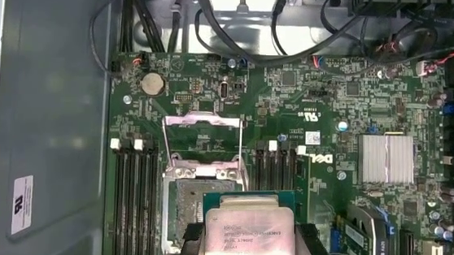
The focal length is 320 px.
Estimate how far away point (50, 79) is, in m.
0.203
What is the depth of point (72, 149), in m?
0.236
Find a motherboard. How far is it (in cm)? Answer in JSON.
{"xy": [202, 123], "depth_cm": 29.2}
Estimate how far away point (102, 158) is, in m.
0.284
